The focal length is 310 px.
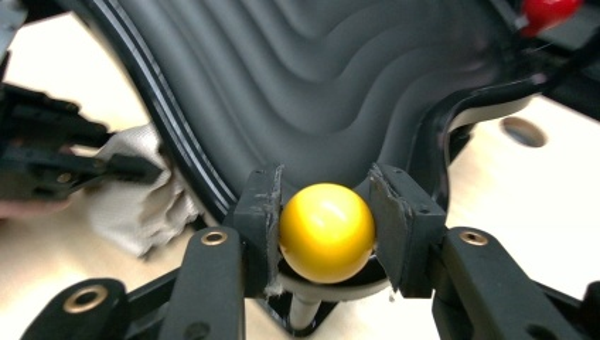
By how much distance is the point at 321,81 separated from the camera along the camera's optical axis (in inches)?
7.05

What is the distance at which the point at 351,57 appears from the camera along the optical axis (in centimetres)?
19.2

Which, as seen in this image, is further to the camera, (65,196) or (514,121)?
(514,121)

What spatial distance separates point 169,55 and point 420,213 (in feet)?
0.462

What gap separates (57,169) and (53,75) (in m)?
0.231

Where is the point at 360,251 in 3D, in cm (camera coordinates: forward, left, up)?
(9.0, -1.8, -2.4)

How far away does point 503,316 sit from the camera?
0.048 m

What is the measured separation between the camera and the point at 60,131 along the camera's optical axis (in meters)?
0.197

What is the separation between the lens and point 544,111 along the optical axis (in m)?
0.371

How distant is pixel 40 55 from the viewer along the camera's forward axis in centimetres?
35.5

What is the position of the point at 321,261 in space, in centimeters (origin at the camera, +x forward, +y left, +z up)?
(8.7, -0.6, -2.6)

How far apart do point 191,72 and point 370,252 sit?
0.401 ft

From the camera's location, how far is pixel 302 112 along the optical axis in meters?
0.169

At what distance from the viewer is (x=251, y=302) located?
8.32 inches

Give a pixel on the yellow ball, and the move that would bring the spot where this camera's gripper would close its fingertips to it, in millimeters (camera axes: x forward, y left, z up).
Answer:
(326, 230), offset (-24, 1, -11)

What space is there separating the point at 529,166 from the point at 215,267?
357mm

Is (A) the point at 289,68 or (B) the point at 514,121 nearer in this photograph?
(A) the point at 289,68

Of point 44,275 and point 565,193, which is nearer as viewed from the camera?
point 44,275
